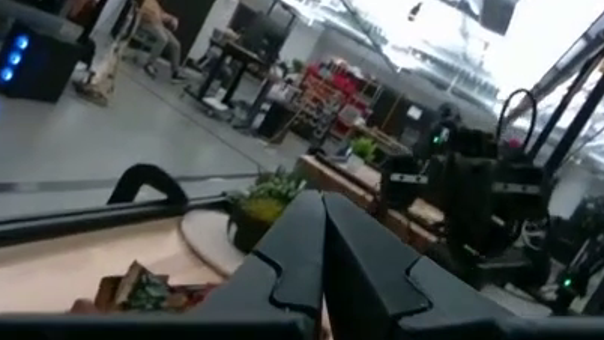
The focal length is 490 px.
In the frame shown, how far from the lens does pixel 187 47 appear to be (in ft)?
15.341

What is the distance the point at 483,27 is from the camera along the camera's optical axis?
460.8 centimetres

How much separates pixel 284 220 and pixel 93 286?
400 mm

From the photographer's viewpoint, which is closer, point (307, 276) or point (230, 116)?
point (307, 276)

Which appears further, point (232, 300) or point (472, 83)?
point (472, 83)

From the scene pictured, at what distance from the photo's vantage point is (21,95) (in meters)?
3.082

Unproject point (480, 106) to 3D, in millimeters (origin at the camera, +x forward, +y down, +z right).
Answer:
(4763, -626, 1730)

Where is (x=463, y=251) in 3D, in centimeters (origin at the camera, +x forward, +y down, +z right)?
(69.9, 11.4, 22.5)

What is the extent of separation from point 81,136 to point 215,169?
1028 millimetres

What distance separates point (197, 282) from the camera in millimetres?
537

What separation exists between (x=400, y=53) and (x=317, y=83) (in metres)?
0.870

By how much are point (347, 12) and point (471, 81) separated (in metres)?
1.379

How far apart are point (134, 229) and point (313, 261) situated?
20.96 inches

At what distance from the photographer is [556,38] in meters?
4.280

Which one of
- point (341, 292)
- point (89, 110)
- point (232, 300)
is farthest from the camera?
point (89, 110)

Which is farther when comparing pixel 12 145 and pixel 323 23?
pixel 323 23

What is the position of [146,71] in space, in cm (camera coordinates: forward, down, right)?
(490.4, -101.5, -160.5)

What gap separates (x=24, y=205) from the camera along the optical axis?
204.7cm

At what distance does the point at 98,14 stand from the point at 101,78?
0.508 metres

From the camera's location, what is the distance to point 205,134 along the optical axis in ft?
14.336

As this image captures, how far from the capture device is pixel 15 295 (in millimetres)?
371

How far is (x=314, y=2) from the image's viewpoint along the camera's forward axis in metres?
4.821

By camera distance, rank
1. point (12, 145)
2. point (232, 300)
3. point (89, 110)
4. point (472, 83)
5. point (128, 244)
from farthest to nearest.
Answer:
point (472, 83)
point (89, 110)
point (12, 145)
point (128, 244)
point (232, 300)
